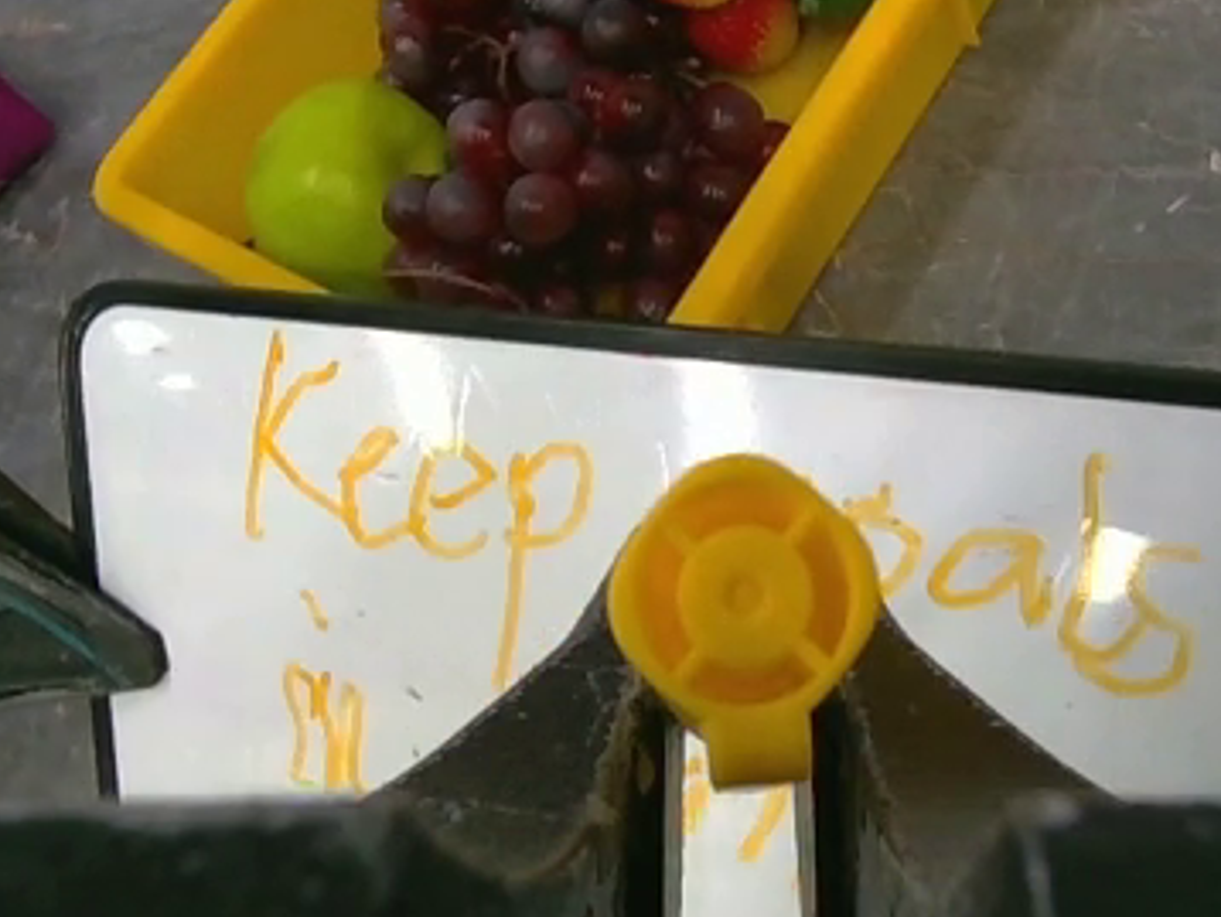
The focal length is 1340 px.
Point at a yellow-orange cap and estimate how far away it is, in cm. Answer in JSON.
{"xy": [745, 577], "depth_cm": 8.2}
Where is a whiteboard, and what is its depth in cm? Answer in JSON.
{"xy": [1215, 584], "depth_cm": 21.4}
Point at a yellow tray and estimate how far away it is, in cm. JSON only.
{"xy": [298, 25], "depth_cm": 48.3}
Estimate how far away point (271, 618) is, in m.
0.288
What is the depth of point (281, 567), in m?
0.284
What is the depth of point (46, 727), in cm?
43.6
